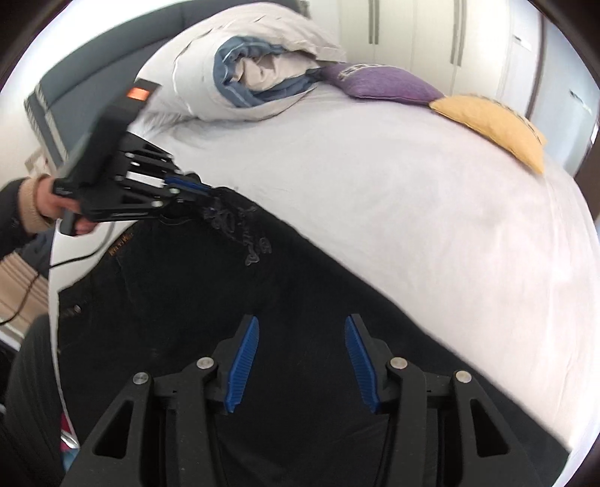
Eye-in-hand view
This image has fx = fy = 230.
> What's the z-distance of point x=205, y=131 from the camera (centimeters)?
Approximately 53.9 centimeters
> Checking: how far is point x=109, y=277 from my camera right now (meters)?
Approximately 0.257 meters
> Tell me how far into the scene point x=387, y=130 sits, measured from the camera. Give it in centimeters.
Approximately 46.9 centimeters
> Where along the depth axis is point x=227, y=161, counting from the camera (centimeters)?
Approximately 43.5 centimeters
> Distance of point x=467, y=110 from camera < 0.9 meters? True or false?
True
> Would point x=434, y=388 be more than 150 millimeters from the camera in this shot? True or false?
False
